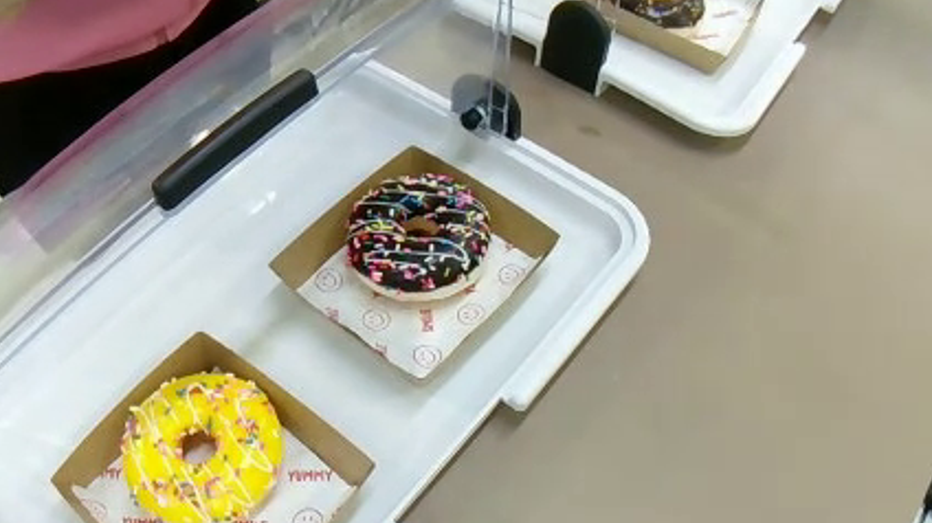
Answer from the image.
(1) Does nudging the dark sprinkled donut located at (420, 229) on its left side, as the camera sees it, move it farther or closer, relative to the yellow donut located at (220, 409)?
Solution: farther
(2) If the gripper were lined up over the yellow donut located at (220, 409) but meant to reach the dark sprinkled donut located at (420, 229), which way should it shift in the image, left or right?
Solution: right
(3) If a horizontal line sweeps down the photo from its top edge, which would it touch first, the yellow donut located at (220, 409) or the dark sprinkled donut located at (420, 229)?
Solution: the dark sprinkled donut
